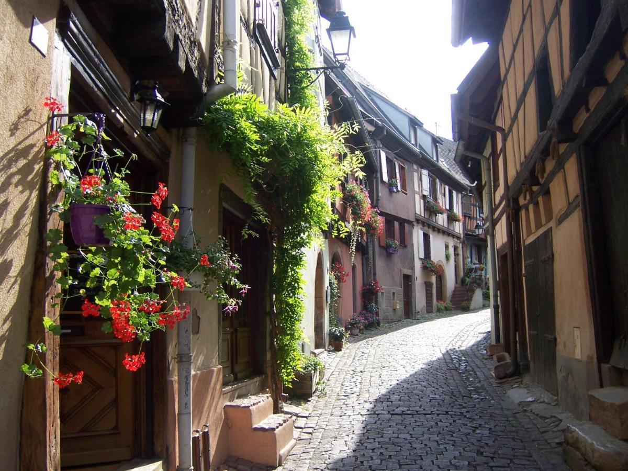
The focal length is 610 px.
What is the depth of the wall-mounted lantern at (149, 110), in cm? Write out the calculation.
Edges: (138, 80), (155, 130)
Physical span ~ 33.2 cm
Apparent span = sqrt((155 - 138)**2 + (130 - 80)**2) = 53 px
Depth = focal length * physical span / apparent span = 610 * 33.2 / 53 = 382.1 cm
